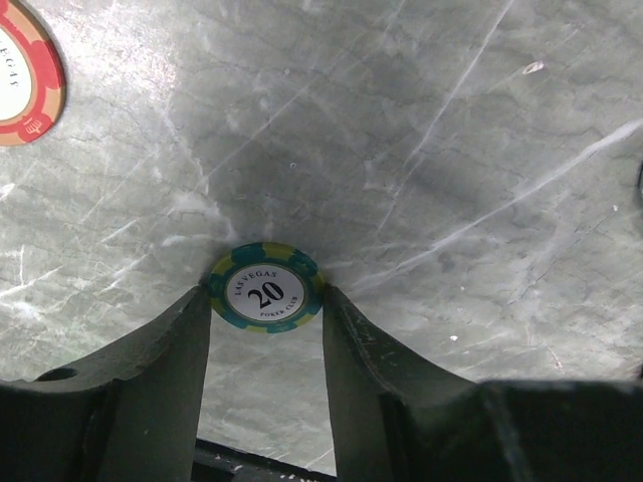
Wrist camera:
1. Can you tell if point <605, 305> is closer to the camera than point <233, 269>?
nope
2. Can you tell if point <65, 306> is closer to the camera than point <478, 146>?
nope
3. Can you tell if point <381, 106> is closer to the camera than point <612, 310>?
yep
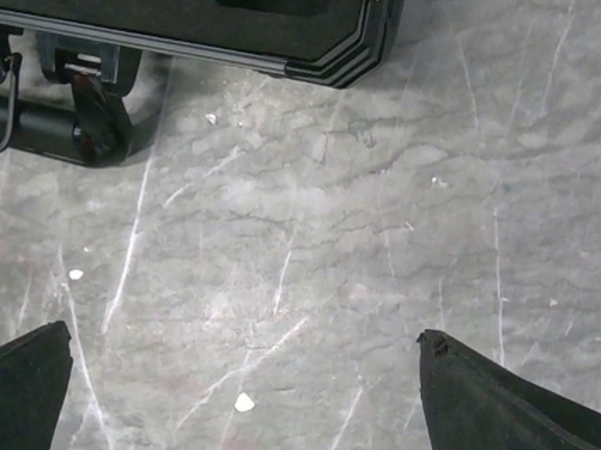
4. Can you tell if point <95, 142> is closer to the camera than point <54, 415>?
nope
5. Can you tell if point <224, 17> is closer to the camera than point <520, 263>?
yep
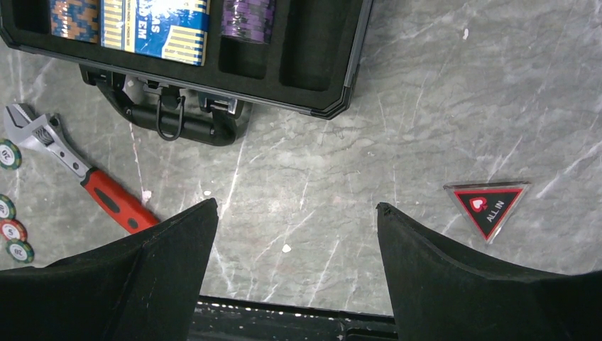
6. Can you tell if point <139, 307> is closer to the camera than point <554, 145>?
yep
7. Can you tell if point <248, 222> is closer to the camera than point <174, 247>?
nope
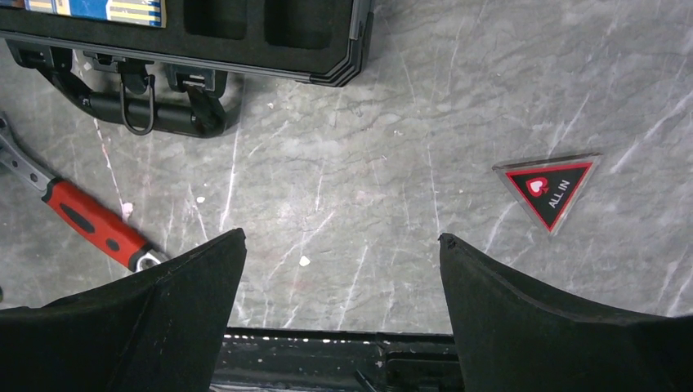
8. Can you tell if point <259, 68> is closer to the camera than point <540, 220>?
yep
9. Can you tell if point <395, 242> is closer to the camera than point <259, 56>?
nope
